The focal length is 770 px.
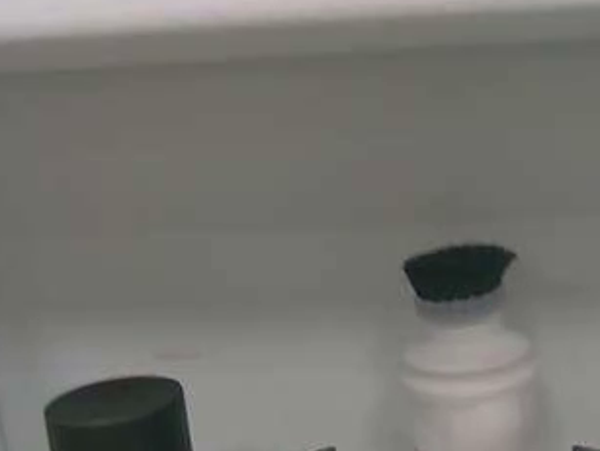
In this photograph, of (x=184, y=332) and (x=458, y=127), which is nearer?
(x=458, y=127)

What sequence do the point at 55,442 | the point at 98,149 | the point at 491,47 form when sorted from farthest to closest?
the point at 98,149
the point at 491,47
the point at 55,442

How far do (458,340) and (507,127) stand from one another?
0.214 ft

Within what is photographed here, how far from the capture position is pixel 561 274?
222mm

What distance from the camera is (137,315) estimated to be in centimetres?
25.0

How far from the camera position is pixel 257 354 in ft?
0.804

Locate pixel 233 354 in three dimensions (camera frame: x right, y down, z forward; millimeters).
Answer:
(-20, 41, 246)

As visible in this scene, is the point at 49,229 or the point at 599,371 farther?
the point at 49,229

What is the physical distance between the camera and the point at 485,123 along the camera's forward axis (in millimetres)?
220

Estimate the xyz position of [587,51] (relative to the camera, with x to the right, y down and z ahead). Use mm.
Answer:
(81, -49, 211)

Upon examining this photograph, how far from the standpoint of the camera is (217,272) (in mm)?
243

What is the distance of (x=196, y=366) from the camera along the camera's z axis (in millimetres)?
249

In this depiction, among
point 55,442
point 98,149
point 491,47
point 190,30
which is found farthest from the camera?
point 98,149

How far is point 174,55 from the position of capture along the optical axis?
0.199 meters

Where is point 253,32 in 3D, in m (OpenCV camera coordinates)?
(-0.009, -0.039, 0.162)

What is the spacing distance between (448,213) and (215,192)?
0.070 meters

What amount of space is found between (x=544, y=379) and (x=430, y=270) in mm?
61

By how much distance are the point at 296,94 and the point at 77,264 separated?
0.087 m

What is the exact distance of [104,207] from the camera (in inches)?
9.65

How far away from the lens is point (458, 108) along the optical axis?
0.724 feet

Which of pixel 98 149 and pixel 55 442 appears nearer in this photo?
pixel 55 442

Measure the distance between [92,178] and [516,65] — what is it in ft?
0.426

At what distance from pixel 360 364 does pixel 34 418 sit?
0.357 ft
